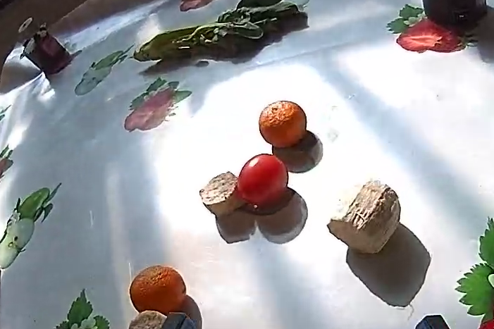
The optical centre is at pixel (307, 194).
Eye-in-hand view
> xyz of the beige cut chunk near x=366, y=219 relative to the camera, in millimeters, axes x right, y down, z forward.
30, 5, 202
